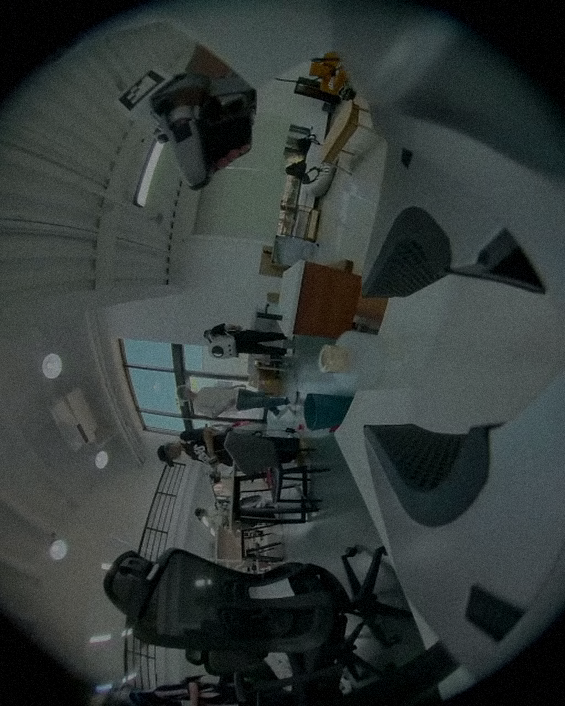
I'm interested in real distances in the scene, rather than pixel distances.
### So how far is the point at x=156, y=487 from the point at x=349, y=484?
6.34m

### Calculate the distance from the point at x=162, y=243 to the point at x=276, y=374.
3.55m

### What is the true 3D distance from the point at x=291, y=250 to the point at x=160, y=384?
4.77m

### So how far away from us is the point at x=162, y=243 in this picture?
2.33m

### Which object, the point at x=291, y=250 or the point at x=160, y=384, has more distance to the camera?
The point at x=160, y=384

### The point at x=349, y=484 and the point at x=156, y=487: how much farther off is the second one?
2.85m

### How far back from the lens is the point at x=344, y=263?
1.60m

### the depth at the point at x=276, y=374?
3.71m

